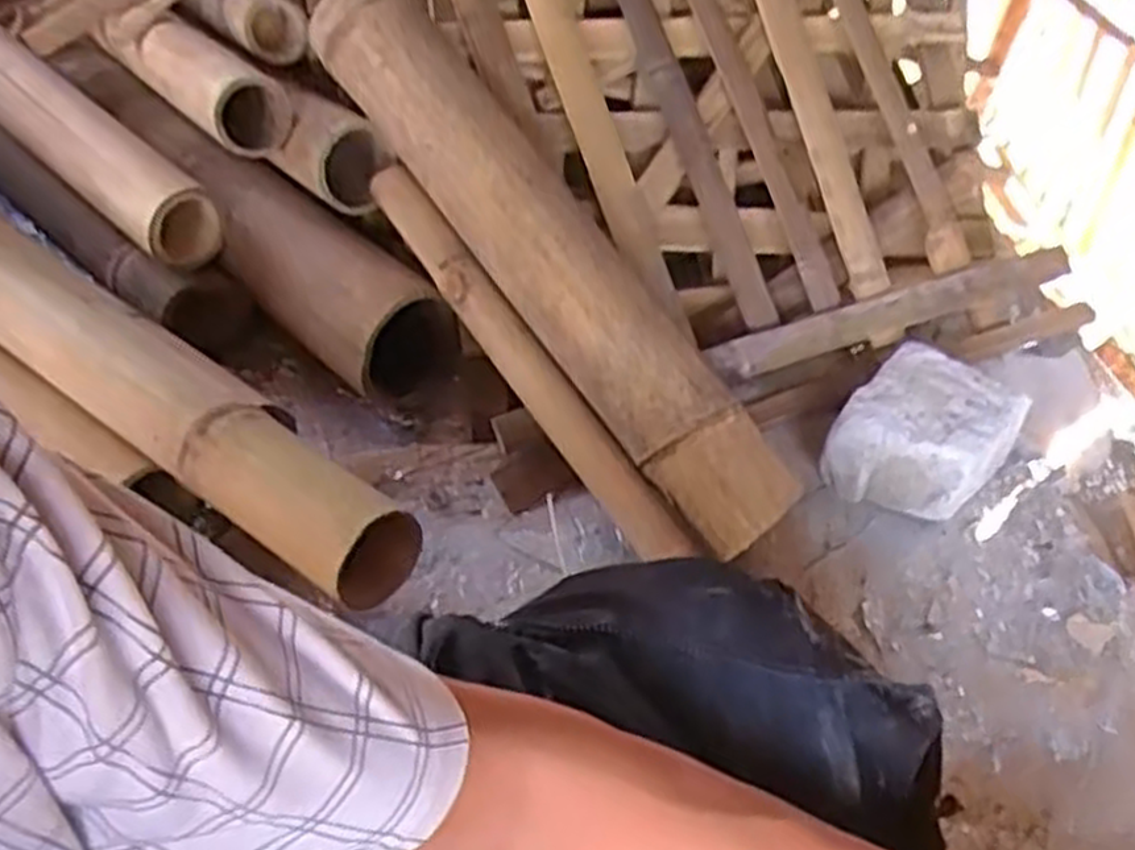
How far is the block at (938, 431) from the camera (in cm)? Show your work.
Edges: (929, 344), (850, 503)
Actual size ≈ 14.4 cm
Size in pixels = sqrt((929 - 850)^2 + (503 - 344)^2) = 178 px
Focal length ≈ 1010 px
Distance = focal length * actual size / size in pixels = 1010 * 14.4 / 178 = 81.7 cm
